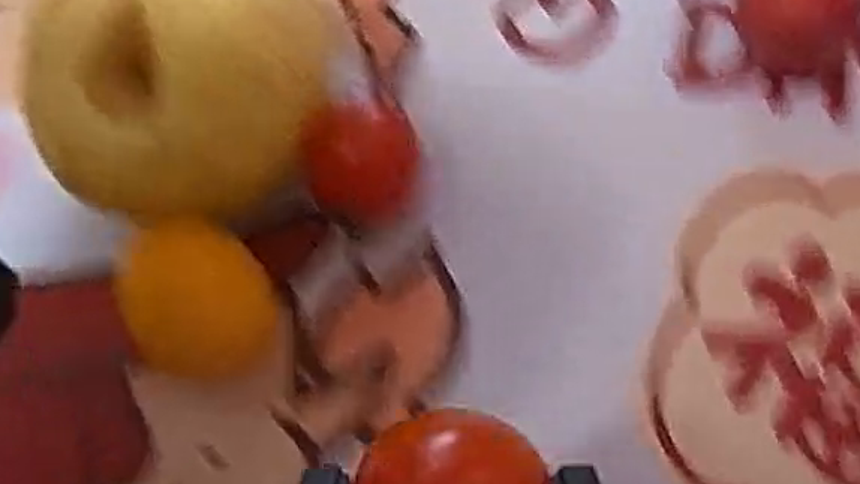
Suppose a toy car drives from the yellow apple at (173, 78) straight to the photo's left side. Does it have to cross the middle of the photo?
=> no
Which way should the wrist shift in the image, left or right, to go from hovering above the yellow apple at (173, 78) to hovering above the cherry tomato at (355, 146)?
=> right
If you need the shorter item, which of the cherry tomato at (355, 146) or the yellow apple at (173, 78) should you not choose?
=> the yellow apple
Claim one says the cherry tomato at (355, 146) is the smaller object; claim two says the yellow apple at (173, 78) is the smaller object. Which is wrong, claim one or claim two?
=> claim two
